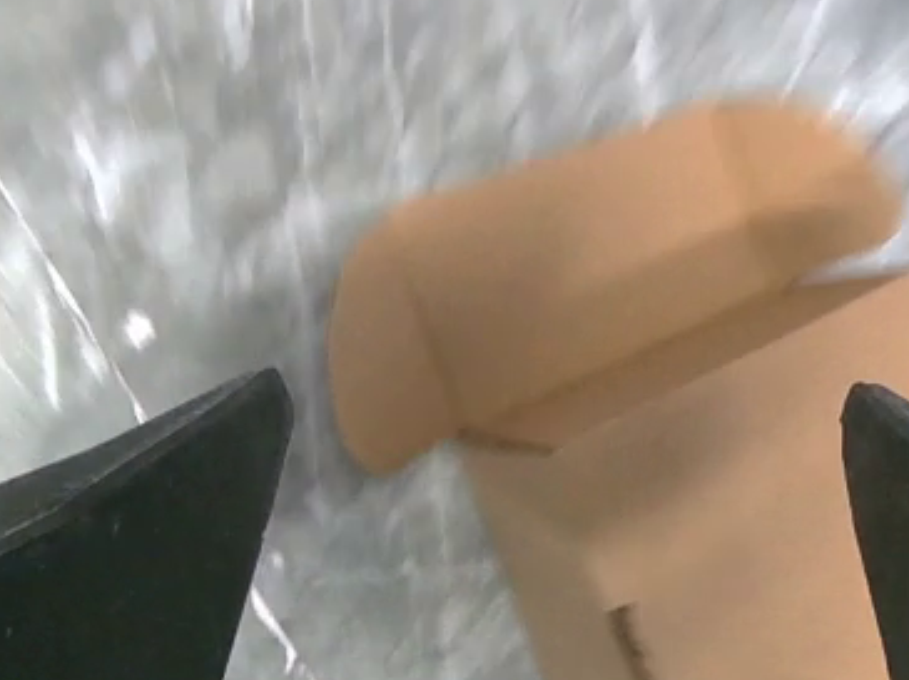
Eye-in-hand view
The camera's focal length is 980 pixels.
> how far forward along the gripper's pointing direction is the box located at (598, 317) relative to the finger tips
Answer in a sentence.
To be level with the box located at (598, 317), the gripper must still advance 82 millimetres.
